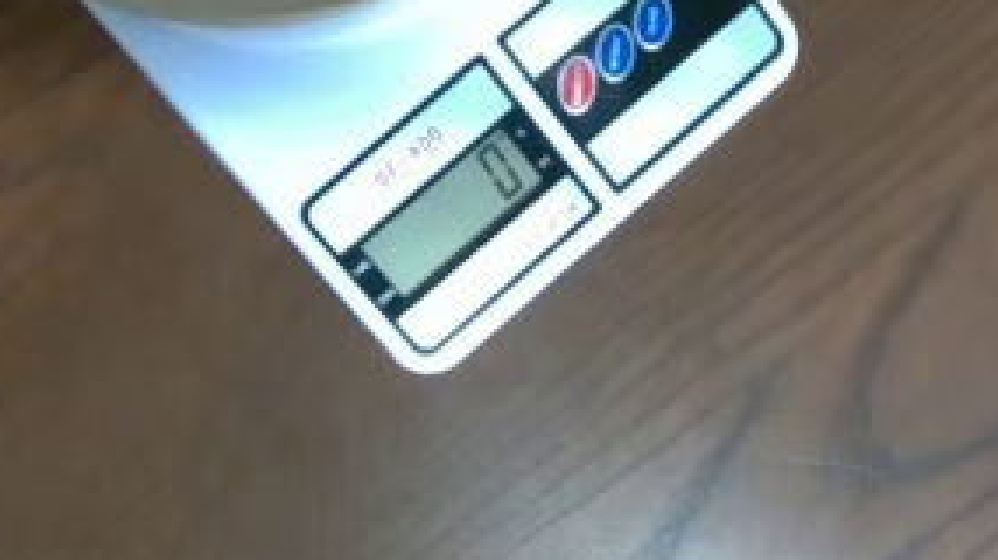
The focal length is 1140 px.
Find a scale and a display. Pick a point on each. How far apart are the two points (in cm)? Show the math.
Scale: pixel (449, 124), depth ≈ 31.7 cm
Display: pixel (488, 180), depth ≈ 32.1 cm
Offset across the image ≈ 1.8 cm
Depth offset = 32.1 - 31.7 = 0.4 cm
Distance = √(offset across the image² + depth offset²) = √(1.8² + 0.4²) = 1.8 cm
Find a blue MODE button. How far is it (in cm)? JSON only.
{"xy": [653, 15], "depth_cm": 32.4}
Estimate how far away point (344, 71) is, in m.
0.311
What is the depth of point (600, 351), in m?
0.344
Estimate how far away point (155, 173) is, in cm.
32.7
